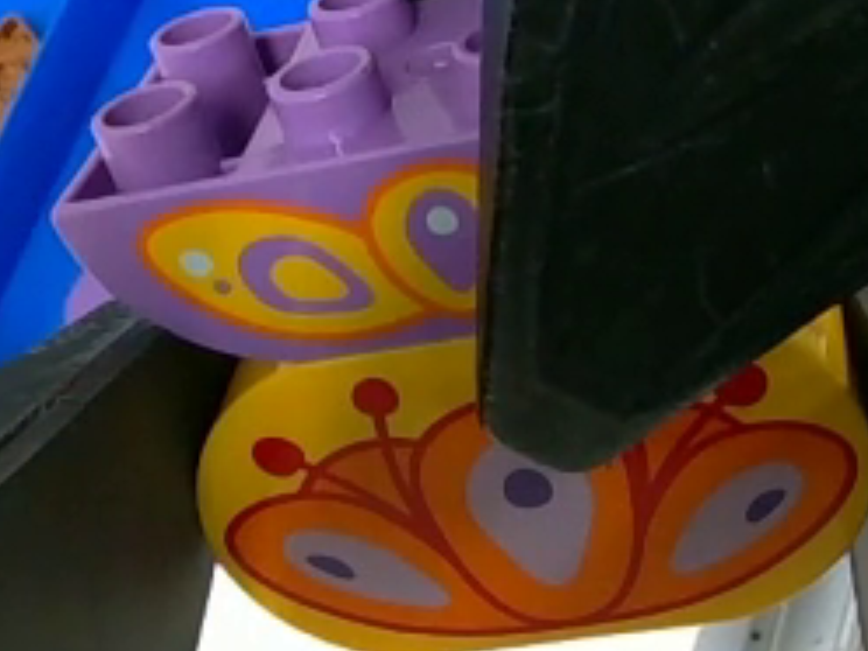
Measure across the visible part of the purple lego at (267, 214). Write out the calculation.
Actual size ~ 2.8 cm
Endpoints: (267, 33), (267, 355)
Apparent size = 355 - 33 = 322 px
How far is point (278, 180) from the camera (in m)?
0.107
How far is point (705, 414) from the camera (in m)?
0.118
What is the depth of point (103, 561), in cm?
10.3
